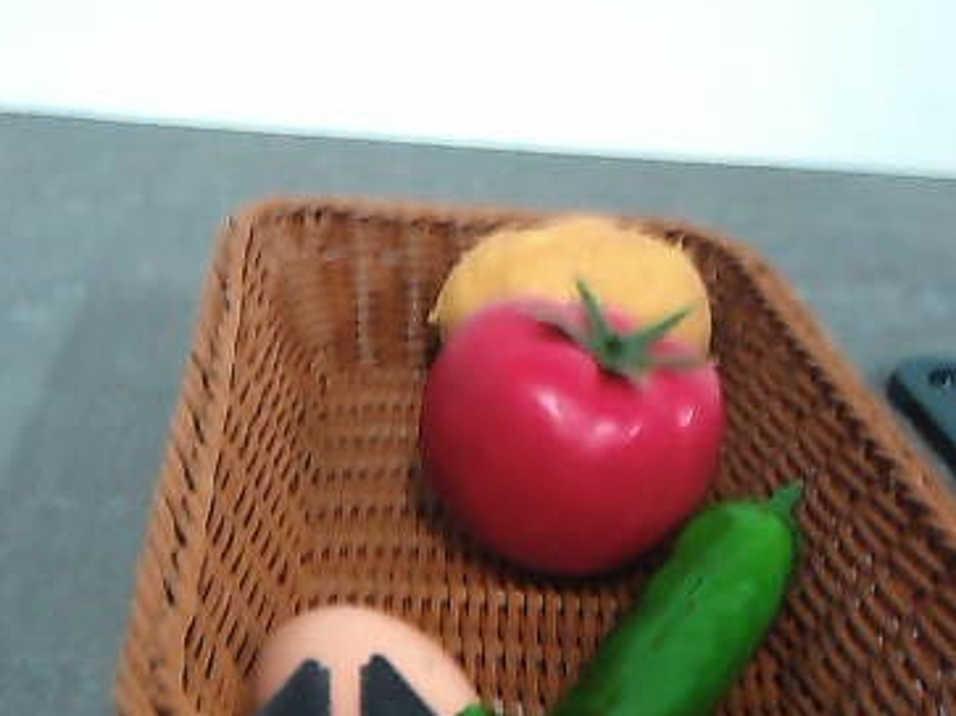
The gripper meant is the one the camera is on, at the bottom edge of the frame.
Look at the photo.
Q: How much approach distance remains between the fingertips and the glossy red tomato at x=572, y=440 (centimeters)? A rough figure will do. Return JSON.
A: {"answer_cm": 18}
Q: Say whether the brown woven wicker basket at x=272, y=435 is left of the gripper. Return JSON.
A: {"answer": true}
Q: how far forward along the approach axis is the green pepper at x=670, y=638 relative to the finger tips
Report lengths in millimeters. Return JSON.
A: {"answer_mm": 141}
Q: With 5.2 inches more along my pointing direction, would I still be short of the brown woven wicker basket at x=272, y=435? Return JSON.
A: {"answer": true}
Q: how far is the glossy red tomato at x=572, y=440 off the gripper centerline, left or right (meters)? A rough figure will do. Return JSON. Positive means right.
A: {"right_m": 0.06}
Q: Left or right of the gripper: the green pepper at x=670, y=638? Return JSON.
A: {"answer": "right"}
